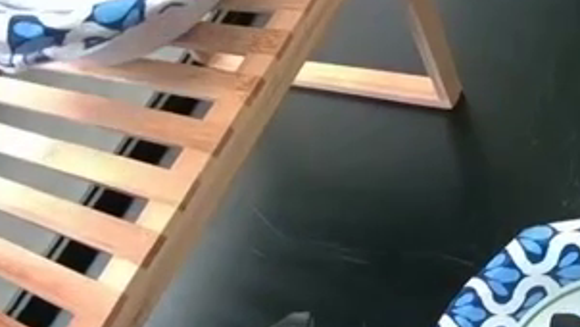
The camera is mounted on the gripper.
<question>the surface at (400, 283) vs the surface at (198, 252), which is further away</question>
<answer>The surface at (198, 252).</answer>
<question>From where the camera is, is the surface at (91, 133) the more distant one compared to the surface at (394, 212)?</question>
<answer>No.</answer>
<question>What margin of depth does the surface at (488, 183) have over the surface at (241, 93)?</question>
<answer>4.5 inches.</answer>
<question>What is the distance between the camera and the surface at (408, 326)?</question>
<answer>14.3 inches.</answer>
